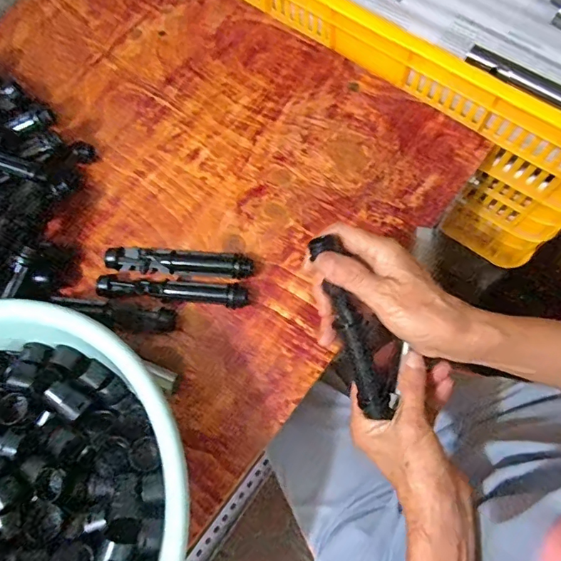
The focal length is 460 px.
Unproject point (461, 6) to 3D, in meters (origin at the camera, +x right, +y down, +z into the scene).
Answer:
(0.225, -0.340, 0.553)

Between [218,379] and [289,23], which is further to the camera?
[289,23]

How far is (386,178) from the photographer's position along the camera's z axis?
475mm

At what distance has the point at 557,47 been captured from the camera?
1.724 ft

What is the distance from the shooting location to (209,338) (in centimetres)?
44.3

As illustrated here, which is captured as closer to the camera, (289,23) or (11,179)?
(11,179)

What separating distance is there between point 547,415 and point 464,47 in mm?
420

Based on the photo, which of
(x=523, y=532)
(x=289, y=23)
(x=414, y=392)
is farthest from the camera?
(x=289, y=23)

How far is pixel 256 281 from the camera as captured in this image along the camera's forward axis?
455mm

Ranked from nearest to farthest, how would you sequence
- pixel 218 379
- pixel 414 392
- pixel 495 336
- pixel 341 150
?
pixel 495 336, pixel 414 392, pixel 218 379, pixel 341 150

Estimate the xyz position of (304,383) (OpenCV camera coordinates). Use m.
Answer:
(0.022, 0.094, 0.427)

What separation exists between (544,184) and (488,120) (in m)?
0.100

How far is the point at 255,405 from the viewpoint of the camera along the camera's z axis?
422mm

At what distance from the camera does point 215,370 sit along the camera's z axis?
0.434 m

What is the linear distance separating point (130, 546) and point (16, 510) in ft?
0.296

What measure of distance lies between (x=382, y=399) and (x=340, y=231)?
0.132 m

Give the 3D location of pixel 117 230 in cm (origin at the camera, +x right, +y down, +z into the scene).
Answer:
(-17.2, -5.3, 47.9)

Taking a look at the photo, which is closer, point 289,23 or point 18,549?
point 18,549

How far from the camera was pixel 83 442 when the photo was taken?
0.373 metres

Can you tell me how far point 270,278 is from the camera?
455 millimetres

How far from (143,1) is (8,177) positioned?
30.1 centimetres

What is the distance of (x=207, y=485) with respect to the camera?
40.7 cm

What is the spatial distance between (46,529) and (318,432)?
0.917 ft
